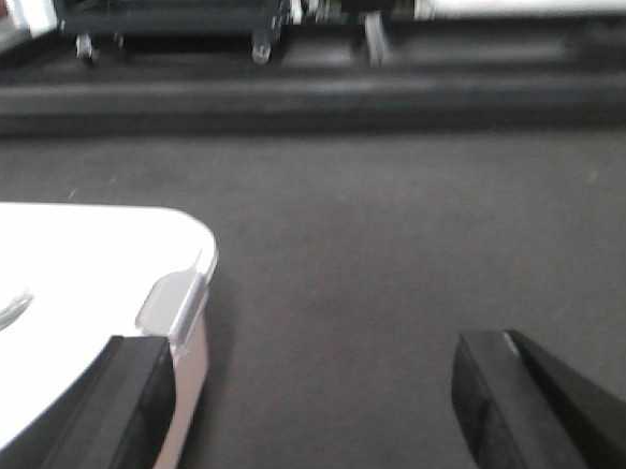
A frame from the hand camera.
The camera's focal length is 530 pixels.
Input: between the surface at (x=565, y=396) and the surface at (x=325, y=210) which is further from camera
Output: the surface at (x=325, y=210)
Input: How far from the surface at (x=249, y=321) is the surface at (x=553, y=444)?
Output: about 0.491 metres
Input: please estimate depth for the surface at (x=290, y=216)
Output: about 0.724 metres
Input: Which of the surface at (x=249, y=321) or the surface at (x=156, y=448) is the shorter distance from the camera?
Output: the surface at (x=156, y=448)
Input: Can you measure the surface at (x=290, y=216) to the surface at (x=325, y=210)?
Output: about 0.050 metres
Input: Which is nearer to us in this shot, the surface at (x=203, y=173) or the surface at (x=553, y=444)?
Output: the surface at (x=553, y=444)
